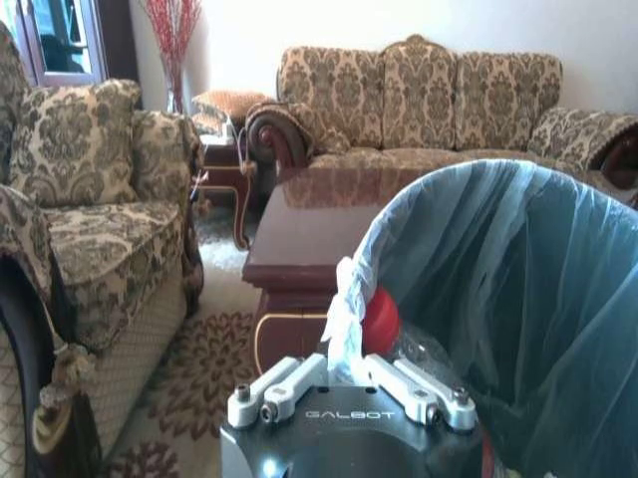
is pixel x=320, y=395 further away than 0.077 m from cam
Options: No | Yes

Yes

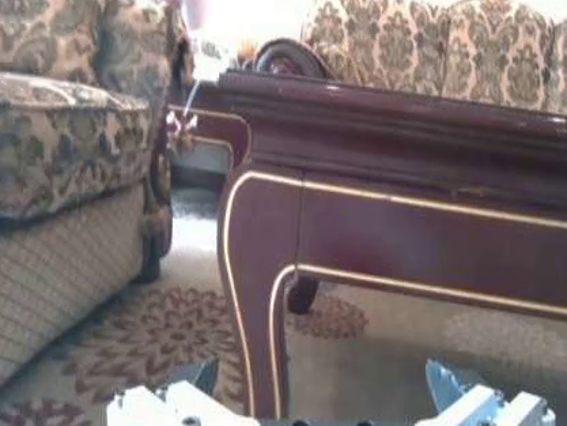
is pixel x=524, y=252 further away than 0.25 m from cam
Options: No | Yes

Yes

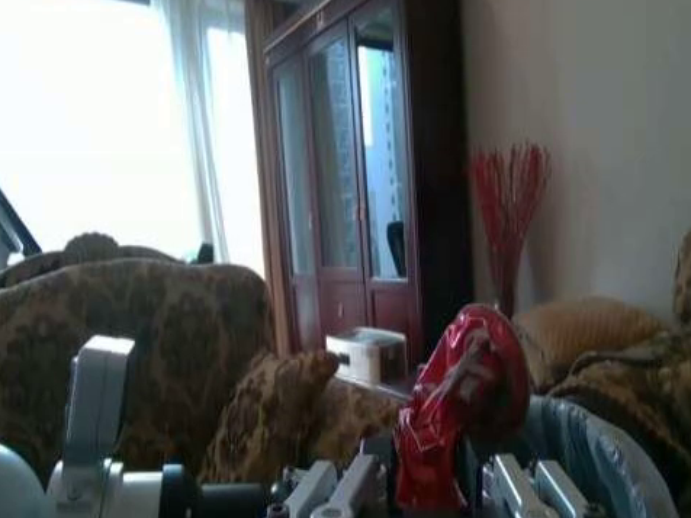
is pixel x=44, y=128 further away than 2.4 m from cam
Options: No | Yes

Yes

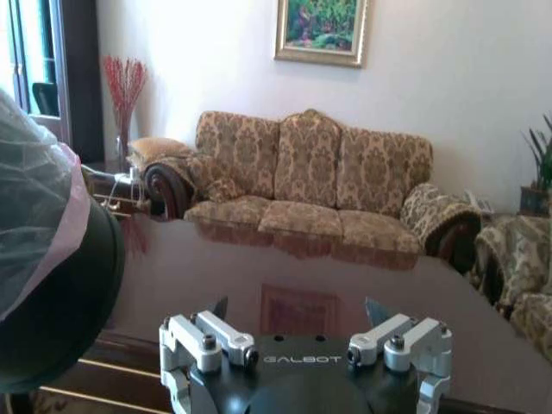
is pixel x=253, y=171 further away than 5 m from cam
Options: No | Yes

No

